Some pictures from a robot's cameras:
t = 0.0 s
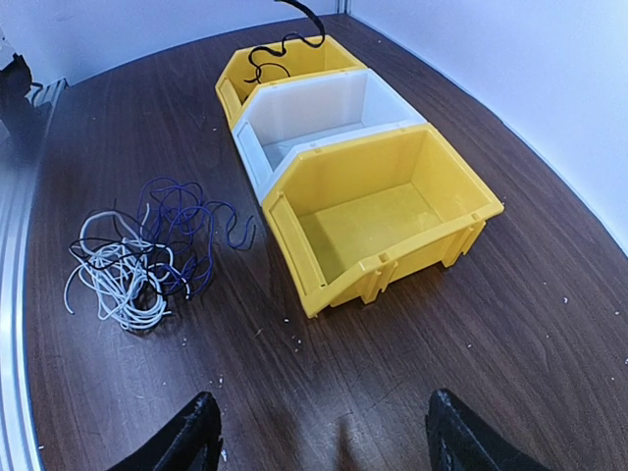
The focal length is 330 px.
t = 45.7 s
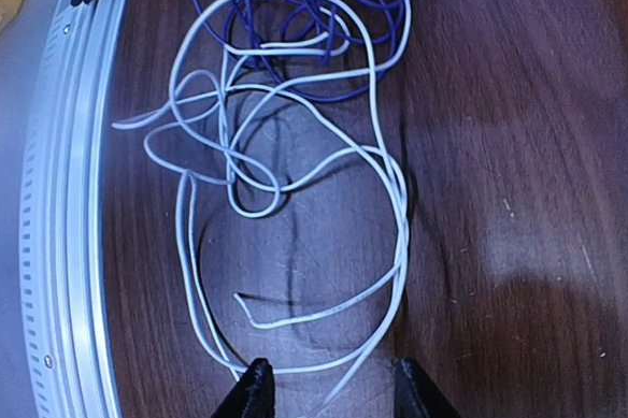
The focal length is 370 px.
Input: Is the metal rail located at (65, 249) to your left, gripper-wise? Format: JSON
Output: {"estimate": true}
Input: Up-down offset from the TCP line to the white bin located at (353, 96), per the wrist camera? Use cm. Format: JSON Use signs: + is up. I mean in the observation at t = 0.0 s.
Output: {"up_cm": 8.7}
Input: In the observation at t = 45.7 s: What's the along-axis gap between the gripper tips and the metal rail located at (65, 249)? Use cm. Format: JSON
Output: {"estimate_cm": 10.3}
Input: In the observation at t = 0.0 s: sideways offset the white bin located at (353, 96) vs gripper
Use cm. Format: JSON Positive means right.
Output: {"right_cm": 4.0}
